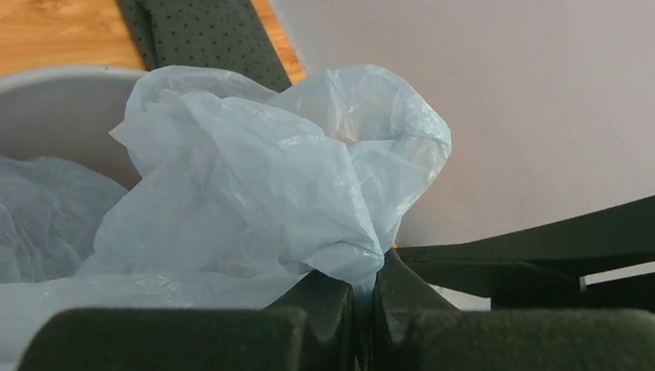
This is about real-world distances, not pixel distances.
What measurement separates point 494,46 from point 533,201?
252 millimetres

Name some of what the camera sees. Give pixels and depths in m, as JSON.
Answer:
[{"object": "bag", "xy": [270, 174], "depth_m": 0.104}]

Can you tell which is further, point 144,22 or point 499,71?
point 499,71

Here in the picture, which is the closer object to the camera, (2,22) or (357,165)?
(357,165)

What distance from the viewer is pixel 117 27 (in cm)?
58.3

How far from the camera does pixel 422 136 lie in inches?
4.56

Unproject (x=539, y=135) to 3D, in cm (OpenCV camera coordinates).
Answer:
(32.3, -7.7, 66.3)

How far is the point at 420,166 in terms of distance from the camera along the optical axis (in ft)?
0.37

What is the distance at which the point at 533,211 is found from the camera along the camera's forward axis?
27.93 inches

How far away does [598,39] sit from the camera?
574mm

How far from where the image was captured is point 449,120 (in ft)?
2.43

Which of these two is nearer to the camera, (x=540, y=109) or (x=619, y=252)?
(x=619, y=252)

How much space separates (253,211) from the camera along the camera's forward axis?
4.19 inches

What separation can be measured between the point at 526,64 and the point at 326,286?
654mm

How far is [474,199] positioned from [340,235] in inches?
27.88

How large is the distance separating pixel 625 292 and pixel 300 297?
0.513 feet

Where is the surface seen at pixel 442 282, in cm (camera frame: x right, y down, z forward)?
(4.9, 4.1, 18.9)

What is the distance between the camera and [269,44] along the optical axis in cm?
72.1
